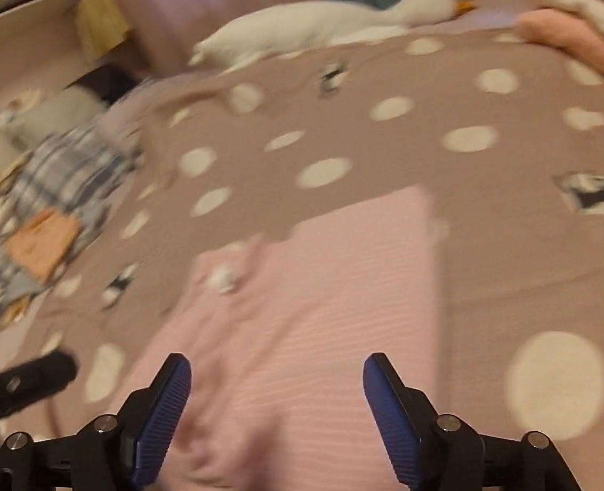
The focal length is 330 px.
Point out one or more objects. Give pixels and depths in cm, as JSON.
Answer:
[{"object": "orange garment", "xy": [42, 239], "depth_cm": 65.1}, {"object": "white goose plush", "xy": [324, 28], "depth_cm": 70.9}]

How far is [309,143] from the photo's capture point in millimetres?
535

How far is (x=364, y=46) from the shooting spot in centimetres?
62.2

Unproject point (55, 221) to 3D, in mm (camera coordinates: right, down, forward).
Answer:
(-650, -79, 695)

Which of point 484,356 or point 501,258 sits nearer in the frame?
point 484,356

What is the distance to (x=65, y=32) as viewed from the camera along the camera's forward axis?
1.204m

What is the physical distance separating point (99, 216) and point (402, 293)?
0.768 meters

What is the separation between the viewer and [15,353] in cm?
43.1

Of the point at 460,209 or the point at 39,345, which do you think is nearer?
the point at 460,209

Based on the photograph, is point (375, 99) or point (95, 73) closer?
point (375, 99)

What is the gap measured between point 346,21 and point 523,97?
0.537 m

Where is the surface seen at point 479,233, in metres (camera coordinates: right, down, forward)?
(0.146, -0.012, 0.243)

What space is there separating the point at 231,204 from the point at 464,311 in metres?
0.362

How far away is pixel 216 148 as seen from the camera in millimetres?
660

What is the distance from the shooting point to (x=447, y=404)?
0.516ft

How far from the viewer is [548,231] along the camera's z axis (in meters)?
0.215

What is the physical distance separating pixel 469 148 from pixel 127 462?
1.365ft

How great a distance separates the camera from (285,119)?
0.638 m
